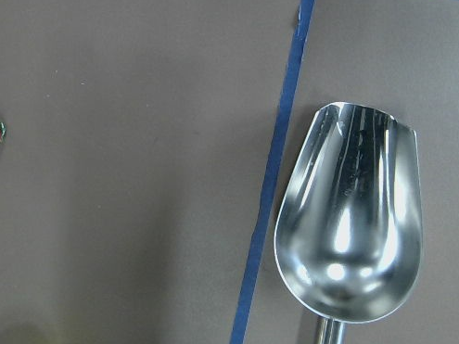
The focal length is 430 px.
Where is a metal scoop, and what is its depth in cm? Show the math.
Pixel: (348, 228)
Endpoints: (348, 104), (348, 322)
Size in the image = 322 − 104 = 218 px
Real size ≈ 14.9 cm
Distance = focal length × real size / size in the image = 430 × 14.9 / 218 = 29.4 cm
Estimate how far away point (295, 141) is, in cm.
32.3
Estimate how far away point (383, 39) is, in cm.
31.5
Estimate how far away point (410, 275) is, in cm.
29.2
